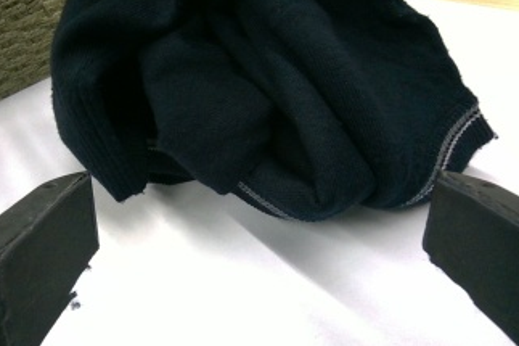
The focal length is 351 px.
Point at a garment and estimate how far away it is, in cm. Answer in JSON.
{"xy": [265, 71], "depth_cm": 17.7}
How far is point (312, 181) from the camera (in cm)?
16.3
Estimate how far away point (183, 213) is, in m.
0.22
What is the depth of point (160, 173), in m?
0.23
